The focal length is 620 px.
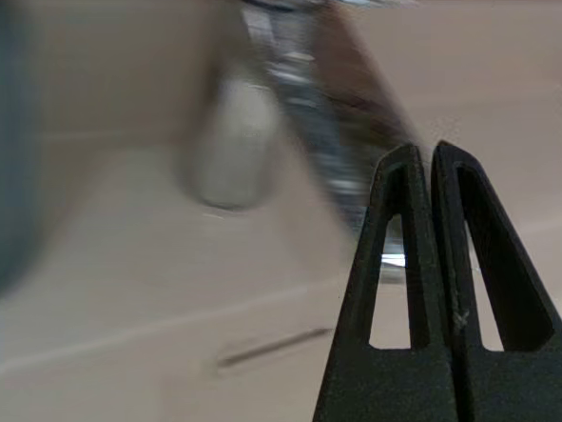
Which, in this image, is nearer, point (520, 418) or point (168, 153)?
point (520, 418)

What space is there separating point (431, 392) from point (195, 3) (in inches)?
11.03

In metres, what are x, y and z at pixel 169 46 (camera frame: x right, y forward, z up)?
(-0.056, 0.326, 0.085)

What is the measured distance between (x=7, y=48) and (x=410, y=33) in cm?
24.8

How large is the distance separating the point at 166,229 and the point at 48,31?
4.29 inches

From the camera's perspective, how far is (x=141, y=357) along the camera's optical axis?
0.30 meters

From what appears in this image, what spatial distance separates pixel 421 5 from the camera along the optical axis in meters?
0.37

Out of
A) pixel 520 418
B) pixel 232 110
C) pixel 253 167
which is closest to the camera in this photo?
pixel 520 418

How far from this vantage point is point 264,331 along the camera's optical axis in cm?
32.7

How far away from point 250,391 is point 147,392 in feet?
0.20

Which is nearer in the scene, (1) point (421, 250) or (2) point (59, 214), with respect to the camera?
(1) point (421, 250)

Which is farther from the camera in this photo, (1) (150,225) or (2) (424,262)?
(1) (150,225)

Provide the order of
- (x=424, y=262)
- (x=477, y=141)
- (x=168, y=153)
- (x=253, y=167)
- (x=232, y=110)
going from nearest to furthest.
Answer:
(x=424, y=262) < (x=232, y=110) < (x=253, y=167) < (x=168, y=153) < (x=477, y=141)

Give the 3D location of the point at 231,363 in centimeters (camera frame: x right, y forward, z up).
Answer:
(-2.5, 32.9, -7.9)

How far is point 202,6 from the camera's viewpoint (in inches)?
12.58

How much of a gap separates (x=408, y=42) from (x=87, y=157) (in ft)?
0.68

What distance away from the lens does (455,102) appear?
447mm

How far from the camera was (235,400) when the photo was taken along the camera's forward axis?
1.141 feet

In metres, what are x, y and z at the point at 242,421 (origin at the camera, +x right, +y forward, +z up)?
(-0.020, 0.361, -0.120)

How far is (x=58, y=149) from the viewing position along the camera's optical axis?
345mm

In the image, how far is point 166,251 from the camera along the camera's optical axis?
32.3 cm

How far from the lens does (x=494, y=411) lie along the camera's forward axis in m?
0.07

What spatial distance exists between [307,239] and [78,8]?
161mm
